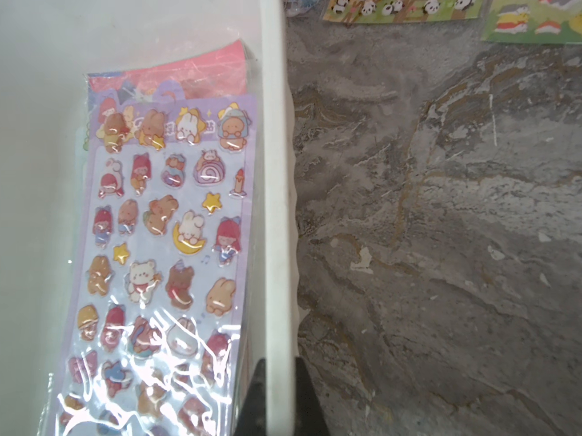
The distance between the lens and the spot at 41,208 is 15.1 cm.
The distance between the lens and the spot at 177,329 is 12.9 cm.
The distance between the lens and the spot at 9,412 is 13.5 cm.
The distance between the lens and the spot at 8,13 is 12.2 cm.
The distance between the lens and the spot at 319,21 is 21.5 cm.
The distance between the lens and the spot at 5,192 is 13.9 cm.
